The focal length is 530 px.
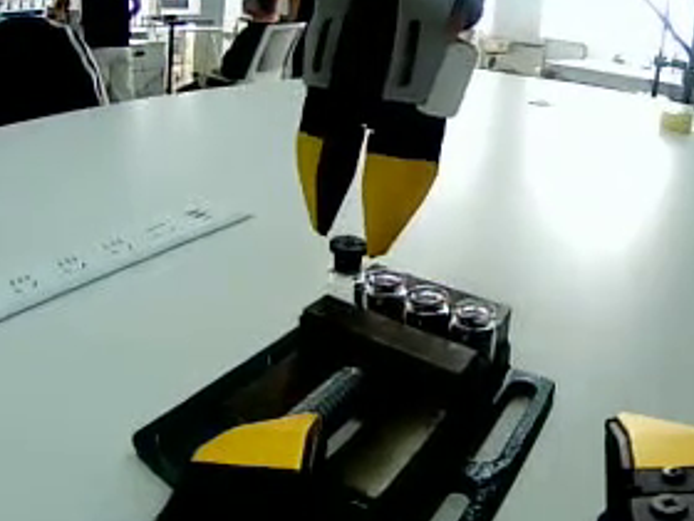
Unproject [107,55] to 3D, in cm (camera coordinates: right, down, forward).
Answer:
(-128.2, -95.3, 232.9)

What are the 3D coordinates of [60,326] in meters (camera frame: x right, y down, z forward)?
(-0.189, 0.048, 0.302)

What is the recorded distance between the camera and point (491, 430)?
0.222 metres

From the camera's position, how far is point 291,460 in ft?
0.311

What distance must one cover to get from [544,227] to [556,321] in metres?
0.165

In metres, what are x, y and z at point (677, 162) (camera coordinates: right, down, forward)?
(0.506, -0.143, 0.676)

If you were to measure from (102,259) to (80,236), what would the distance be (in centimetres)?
5.9

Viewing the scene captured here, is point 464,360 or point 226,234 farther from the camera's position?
point 226,234

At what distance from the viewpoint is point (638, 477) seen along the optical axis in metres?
0.080

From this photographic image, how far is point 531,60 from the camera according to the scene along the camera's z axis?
4305 mm

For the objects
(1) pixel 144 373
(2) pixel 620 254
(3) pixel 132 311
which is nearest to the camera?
(1) pixel 144 373

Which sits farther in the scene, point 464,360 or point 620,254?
point 620,254

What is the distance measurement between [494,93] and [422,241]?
983 millimetres

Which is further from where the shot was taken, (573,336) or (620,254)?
(620,254)

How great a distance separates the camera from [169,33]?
3.069m

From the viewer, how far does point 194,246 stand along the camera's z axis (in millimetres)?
413

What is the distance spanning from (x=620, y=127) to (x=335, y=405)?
96.1cm

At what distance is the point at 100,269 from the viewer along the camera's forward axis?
36.9 centimetres

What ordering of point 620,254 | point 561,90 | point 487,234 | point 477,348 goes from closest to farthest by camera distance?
point 477,348 → point 620,254 → point 487,234 → point 561,90

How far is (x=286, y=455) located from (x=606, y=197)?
0.535 m

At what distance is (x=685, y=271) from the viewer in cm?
35.6

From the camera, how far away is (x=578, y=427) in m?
0.223

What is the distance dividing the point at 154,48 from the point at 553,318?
3247 mm
